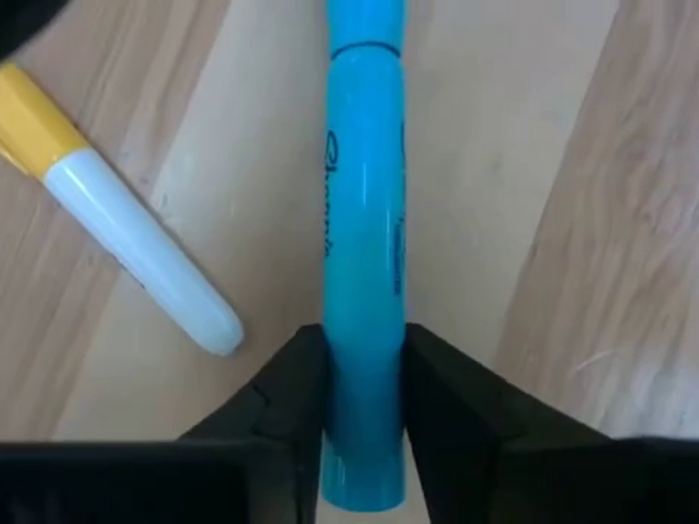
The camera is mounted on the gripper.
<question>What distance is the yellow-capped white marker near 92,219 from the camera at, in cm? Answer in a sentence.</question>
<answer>It's roughly 8.5cm from the lens.</answer>
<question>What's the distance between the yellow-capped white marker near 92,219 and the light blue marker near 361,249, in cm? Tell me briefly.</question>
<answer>5.1cm or so.</answer>
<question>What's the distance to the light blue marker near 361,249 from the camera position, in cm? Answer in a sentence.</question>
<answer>That's 9.1cm.</answer>
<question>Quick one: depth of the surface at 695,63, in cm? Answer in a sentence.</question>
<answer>It's 11.6cm away.</answer>
